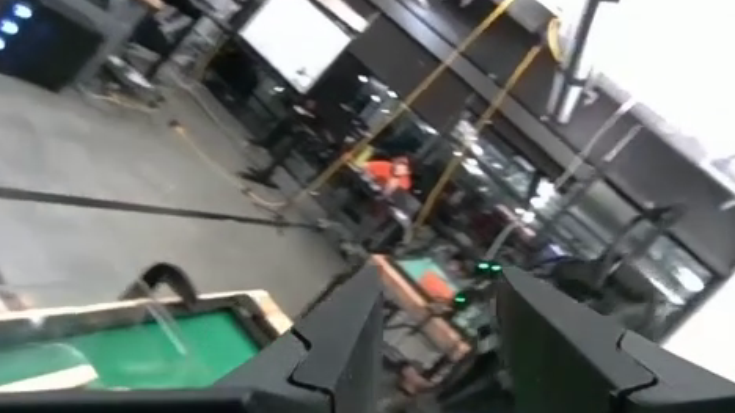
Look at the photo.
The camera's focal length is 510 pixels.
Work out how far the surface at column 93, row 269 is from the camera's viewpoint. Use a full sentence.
From the viewpoint of this photo, the surface at column 93, row 269 is 2.15 metres away.
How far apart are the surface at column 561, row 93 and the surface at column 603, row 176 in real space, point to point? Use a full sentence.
Between the surface at column 561, row 93 and the surface at column 603, row 176, the distance is 1.37 metres.
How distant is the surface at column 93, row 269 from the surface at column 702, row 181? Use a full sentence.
The distance of the surface at column 702, row 181 from the surface at column 93, row 269 is about 4.65 metres.
